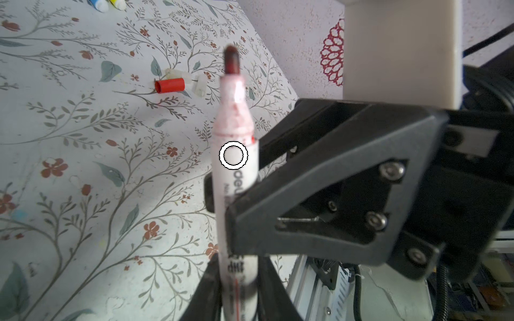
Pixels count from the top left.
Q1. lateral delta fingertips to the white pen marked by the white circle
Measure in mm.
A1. left: 2 mm

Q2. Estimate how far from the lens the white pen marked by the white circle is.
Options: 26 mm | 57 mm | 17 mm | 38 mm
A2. 57 mm

